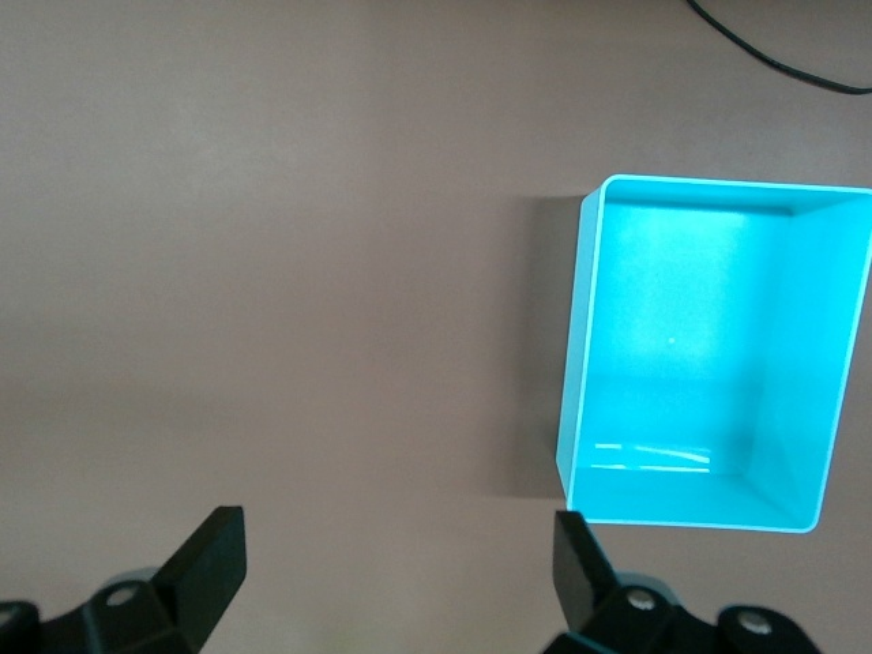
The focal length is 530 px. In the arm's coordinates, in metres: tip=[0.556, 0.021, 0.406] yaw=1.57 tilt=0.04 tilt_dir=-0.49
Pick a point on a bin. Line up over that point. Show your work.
Bin: pixel (578, 354)
Spot straight below the gripper: (433, 326)
Gap right in the picture ≈ 0.140 m
Gap up in the picture ≈ -0.019 m
Picture right, in the arm's axes = (cos(yaw), sin(yaw)) = (cos(1.57), sin(1.57)) = (0.001, 1.000)
Picture up, in the arm's axes = (-sin(yaw), cos(yaw)) = (-1.000, 0.001)
Move = gap right × picture right + gap up × picture up = 0.140 × (0.001, 1.000) + (-0.019) × (-1.000, 0.001) = (0.019, 0.140) m
New position = tip + move = (0.556, 0.021) + (0.019, 0.140) = (0.575, 0.161) m
Length of the move = √(0.019² + 0.140²) = 0.141 m
Already lined up (within 0.02 m)? 0.141 ≥ 0.02, so no
